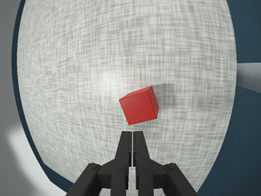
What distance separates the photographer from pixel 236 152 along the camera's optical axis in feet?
3.031

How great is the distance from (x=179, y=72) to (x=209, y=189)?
2.287 m

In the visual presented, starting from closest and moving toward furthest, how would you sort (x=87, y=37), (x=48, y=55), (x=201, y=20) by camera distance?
(x=201, y=20) → (x=87, y=37) → (x=48, y=55)

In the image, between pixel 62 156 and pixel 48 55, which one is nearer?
pixel 48 55

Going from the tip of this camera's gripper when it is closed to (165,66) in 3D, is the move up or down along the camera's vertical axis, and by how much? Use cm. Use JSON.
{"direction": "up", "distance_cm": 9.1}

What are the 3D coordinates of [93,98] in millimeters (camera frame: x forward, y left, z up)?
(243, 80, -1)

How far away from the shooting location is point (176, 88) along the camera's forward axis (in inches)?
7.36

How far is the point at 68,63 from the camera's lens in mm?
244

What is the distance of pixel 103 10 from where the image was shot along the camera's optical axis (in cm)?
18.7

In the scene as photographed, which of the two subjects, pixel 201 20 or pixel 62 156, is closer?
pixel 201 20

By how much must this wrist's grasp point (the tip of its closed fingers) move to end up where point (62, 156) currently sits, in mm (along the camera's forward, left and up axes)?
(265, 280, -199)

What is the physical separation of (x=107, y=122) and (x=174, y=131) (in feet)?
0.472

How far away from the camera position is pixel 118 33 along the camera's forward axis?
193 mm

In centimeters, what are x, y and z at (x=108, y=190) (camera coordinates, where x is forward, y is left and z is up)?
(33.5, 8.6, -35.7)

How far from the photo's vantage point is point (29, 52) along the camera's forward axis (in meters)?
0.299

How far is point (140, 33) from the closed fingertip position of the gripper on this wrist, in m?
0.174

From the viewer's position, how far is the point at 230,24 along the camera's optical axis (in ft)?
0.397

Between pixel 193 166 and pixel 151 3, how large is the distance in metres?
0.362

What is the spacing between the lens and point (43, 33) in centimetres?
25.6

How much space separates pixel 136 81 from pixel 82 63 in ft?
0.430

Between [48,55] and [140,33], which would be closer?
[140,33]

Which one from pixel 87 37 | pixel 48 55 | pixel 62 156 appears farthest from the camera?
pixel 62 156

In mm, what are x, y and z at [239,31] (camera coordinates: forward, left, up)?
(648, -1156, 703)

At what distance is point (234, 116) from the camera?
878 millimetres

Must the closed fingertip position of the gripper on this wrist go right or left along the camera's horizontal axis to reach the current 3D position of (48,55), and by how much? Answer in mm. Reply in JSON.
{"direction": "left", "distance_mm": 250}

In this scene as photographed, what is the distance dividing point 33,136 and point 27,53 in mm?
433

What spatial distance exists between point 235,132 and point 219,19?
1.451 m
